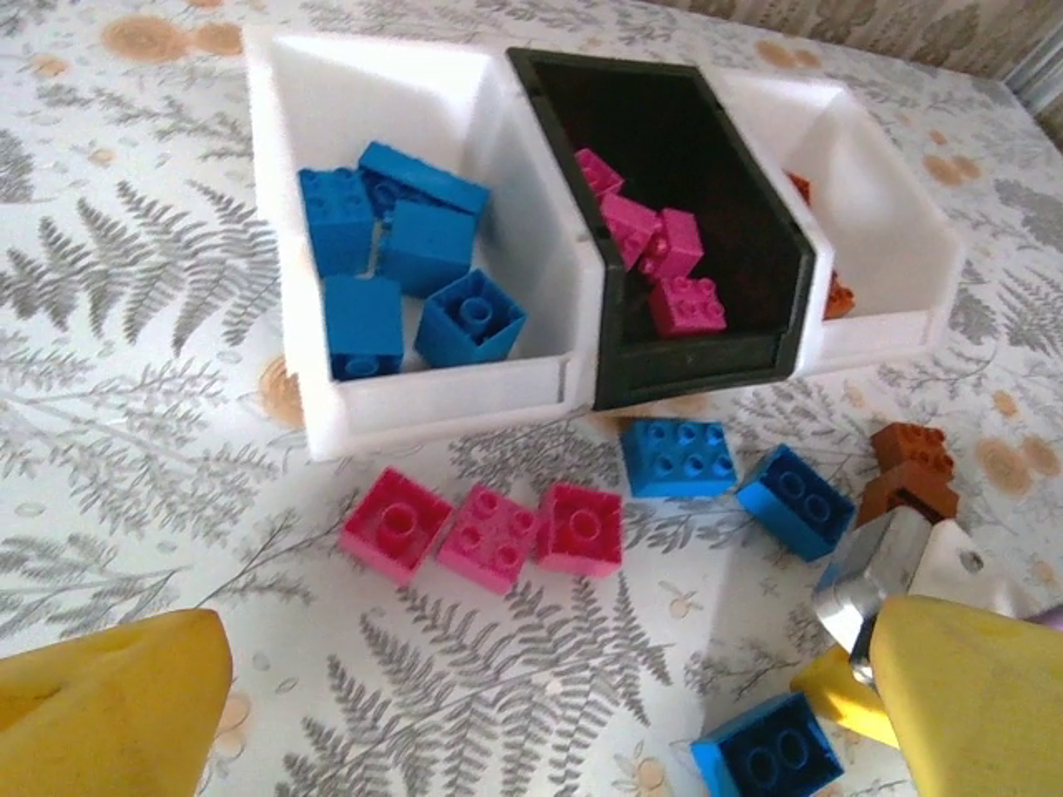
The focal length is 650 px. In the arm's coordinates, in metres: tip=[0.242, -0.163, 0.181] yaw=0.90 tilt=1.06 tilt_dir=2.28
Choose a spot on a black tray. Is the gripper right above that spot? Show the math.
Black tray: pixel (698, 357)
Where the gripper would land: (395, 743)
Error right in the picture ≈ 0.118 m
Error up in the picture ≈ 0.162 m
Picture right, in the arm's axes = (cos(yaw), sin(yaw)) = (cos(0.90), sin(0.90)) = (0.622, 0.783)
Picture up, in the arm's axes = (-sin(yaw), cos(yaw)) = (-0.783, 0.622)
Move = error right * picture right + error up * picture up = 0.118 * (0.622, 0.783) + 0.162 * (-0.783, 0.622) = (-0.053, 0.193) m
Goal = tip + move = (0.242, -0.163) + (-0.053, 0.193) = (0.189, 0.030) m
Distance to move = sqrt((-0.053)^2 + 0.193^2) = 0.200 m
Lined up (within 0.02 m)? 0.200 >= 0.02, so no
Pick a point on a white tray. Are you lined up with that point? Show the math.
White tray: pixel (889, 316)
Where the gripper would land: (395, 743)
Error right in the picture ≈ 0.243 m
Error up in the picture ≈ 0.213 m
Picture right, in the arm's axes = (cos(yaw), sin(yaw)) = (cos(0.90), sin(0.90)) = (0.622, 0.783)
Picture up, in the arm's axes = (-sin(yaw), cos(yaw)) = (-0.783, 0.622)
Move = error right * picture right + error up * picture up = 0.243 * (0.622, 0.783) + 0.213 * (-0.783, 0.622) = (-0.016, 0.323) m
Goal = tip + move = (0.242, -0.163) + (-0.016, 0.323) = (0.226, 0.160) m
Distance to move = sqrt((-0.016)^2 + 0.323^2) = 0.323 m
Lined up (within 0.02 m)? 0.323 >= 0.02, so no
